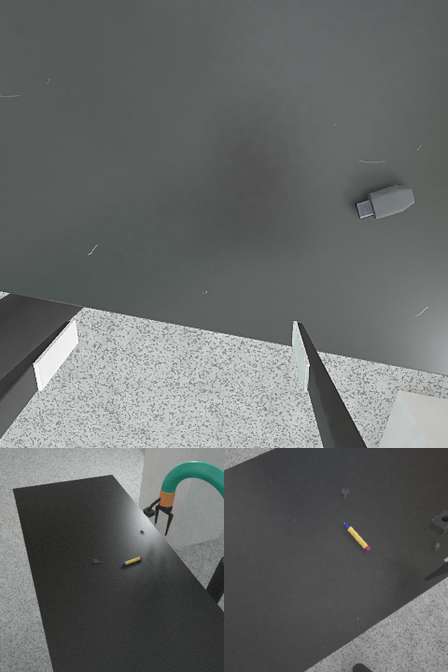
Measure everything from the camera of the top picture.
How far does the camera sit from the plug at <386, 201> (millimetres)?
151
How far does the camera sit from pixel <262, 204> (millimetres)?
166
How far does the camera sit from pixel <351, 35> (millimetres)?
143
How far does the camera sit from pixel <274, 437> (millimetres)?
1230
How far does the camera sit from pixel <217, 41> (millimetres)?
150
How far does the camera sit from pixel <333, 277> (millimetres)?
171
